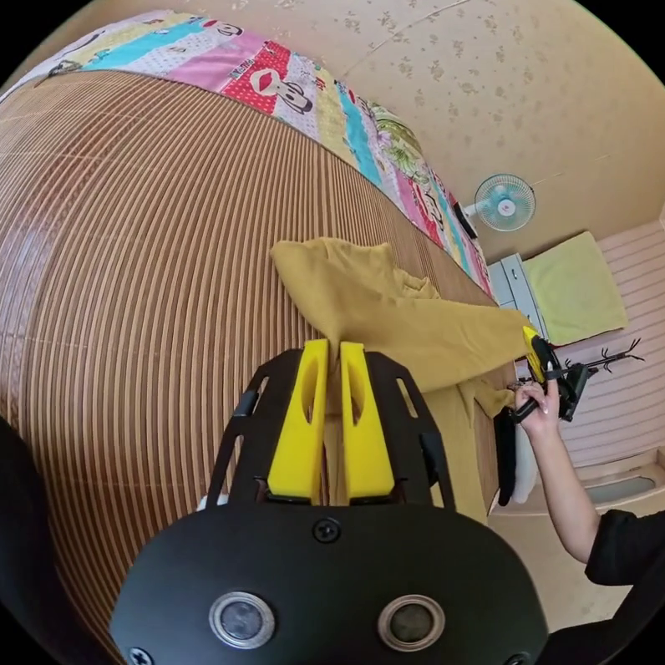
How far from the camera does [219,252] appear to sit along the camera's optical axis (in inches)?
6.93

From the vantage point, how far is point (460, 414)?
0.389m

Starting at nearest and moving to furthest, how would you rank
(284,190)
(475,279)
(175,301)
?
(175,301) < (284,190) < (475,279)

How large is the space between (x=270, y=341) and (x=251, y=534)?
154mm

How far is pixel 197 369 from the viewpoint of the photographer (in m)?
0.143

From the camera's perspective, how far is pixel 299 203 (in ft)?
0.852

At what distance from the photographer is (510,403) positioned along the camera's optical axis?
1.940ft

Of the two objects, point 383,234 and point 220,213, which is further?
point 383,234

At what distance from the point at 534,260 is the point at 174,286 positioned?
8.274 ft

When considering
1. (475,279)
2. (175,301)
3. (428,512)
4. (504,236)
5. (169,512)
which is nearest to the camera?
(428,512)

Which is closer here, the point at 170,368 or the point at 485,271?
the point at 170,368

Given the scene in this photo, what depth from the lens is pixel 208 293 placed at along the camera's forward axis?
0.162 m

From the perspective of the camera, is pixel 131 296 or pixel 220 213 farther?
pixel 220 213

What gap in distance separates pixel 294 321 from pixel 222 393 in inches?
3.52

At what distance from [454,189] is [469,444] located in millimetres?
1404

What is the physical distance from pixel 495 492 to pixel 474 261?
942 mm

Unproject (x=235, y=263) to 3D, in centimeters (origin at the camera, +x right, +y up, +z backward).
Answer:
(-8.1, 5.8, -18.3)

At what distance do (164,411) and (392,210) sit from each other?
513 millimetres

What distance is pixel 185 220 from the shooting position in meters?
0.161

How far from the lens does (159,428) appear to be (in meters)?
0.115

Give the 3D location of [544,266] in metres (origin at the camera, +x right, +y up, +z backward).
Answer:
(1.885, 0.632, -1.540)

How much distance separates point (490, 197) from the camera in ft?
3.056

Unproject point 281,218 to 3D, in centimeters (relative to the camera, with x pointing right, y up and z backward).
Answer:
(-5.4, 12.2, -23.2)
